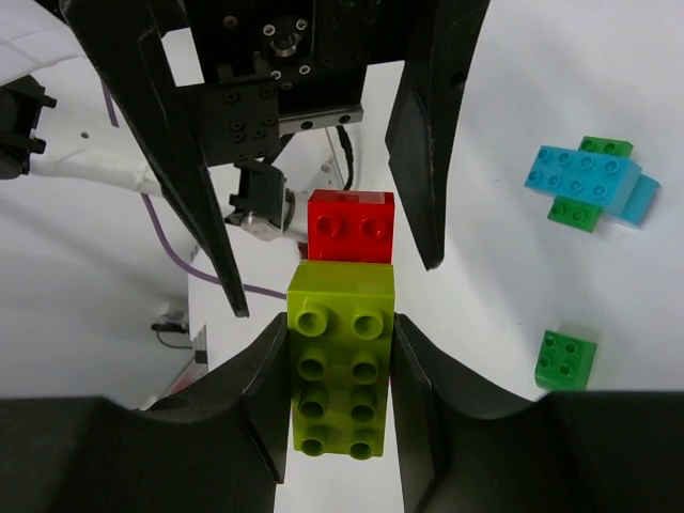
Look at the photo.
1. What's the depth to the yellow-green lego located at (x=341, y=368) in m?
Approx. 0.127 meters
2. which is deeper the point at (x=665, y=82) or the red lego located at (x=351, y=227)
The point at (x=665, y=82)
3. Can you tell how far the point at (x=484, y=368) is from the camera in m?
Approx. 0.376 meters
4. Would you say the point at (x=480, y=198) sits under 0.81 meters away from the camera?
Yes
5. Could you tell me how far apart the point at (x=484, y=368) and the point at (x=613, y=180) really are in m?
Approx. 0.193 meters
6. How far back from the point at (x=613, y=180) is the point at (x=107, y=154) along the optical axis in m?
Approx. 0.163 meters
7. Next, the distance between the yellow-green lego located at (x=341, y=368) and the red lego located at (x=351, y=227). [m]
Approx. 0.050 meters
